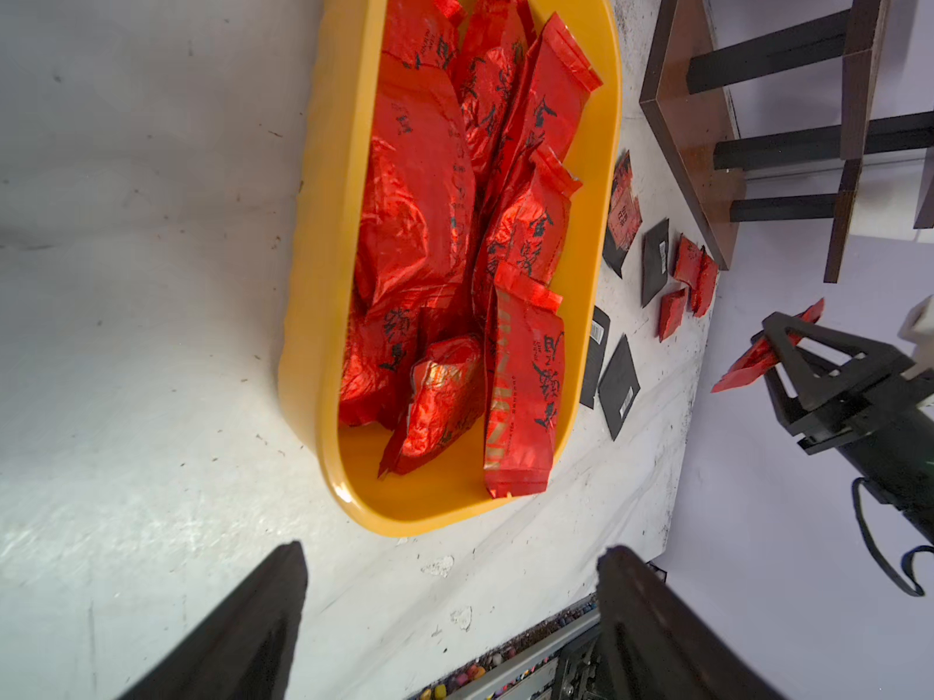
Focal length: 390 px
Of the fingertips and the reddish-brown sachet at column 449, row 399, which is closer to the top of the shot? the reddish-brown sachet at column 449, row 399
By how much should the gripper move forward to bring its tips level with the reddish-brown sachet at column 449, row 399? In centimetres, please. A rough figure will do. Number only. 9
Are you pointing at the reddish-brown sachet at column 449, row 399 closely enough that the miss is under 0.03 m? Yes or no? yes
